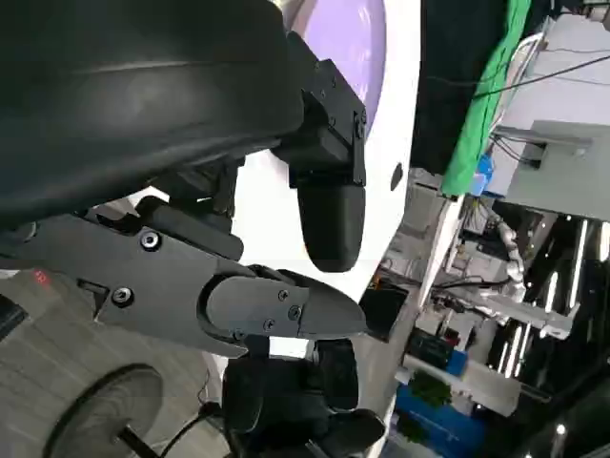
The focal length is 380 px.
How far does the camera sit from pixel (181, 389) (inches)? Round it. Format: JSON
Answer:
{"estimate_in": 56}
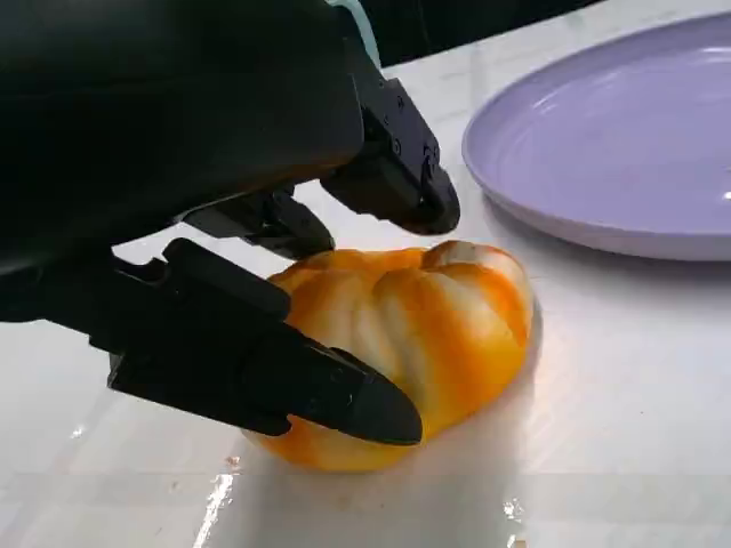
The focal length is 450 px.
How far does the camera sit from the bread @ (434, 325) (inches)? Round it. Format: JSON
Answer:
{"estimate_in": 5}
